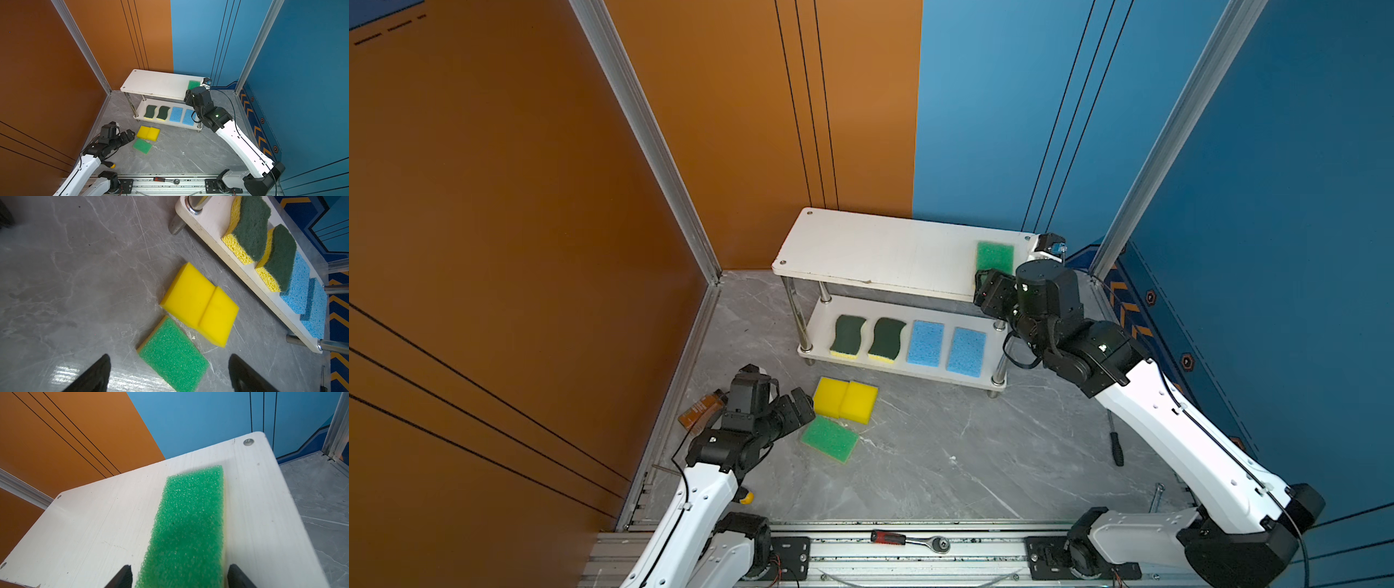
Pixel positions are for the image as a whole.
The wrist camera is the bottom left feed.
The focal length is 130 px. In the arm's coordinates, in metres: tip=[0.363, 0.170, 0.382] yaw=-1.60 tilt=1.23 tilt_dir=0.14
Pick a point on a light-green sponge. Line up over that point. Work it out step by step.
Light-green sponge: pixel (187, 534)
Spot straight below the gripper: (181, 572)
Offset right in the image ≈ 0.006 m
Offset up in the image ≈ 0.025 m
Image right, in the arm's axes = (cos(yaw), sin(yaw)) = (cos(-1.60), sin(-1.60)) = (-0.029, -1.000)
Image up, in the arm's axes = (-sin(yaw), cos(yaw)) = (1.000, -0.029)
Move = offset right · image right + offset up · image up = 0.006 · (-0.029, -1.000) + 0.025 · (1.000, -0.029) = (0.025, -0.007) m
New position = tip + move = (0.363, 0.170) + (0.025, -0.007) = (0.388, 0.163) m
Length of the move = √(0.025² + (-0.007)²) = 0.026 m
Lined up before moving (within 0.02 m)? 0.026 ≥ 0.02, so no
